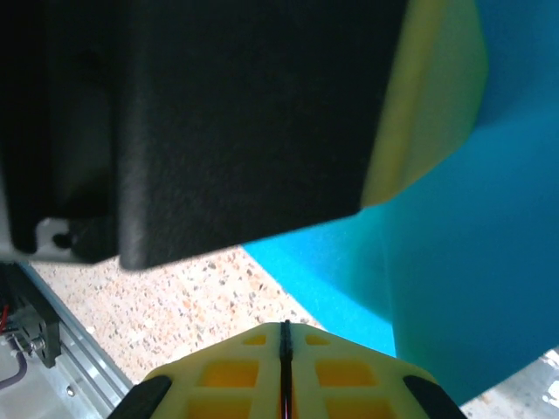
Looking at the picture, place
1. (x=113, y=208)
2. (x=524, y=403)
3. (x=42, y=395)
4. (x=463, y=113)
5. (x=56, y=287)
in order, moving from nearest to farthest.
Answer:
(x=113, y=208) → (x=463, y=113) → (x=524, y=403) → (x=56, y=287) → (x=42, y=395)

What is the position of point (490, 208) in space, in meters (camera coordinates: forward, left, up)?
(0.077, -0.048, 0.001)

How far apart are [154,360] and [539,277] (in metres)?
0.193

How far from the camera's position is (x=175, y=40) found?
35mm

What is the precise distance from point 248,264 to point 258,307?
1.8 centimetres

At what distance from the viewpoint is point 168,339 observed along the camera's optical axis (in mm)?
181

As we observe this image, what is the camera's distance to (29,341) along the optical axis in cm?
31.9

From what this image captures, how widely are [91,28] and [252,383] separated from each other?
0.217 ft

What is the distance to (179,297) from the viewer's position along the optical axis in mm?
163

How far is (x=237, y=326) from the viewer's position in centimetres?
14.3

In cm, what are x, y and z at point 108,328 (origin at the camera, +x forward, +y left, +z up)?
(22.5, 11.4, -7.7)

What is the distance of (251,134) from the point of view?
41 mm

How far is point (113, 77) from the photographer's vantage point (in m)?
0.037

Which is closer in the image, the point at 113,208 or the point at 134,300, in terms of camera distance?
the point at 113,208

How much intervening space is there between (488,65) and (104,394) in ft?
1.031

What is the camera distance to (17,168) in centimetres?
4.2

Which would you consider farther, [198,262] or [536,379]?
[198,262]

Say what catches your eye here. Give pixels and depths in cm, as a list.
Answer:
- paper [472, 263]: 8.2 cm
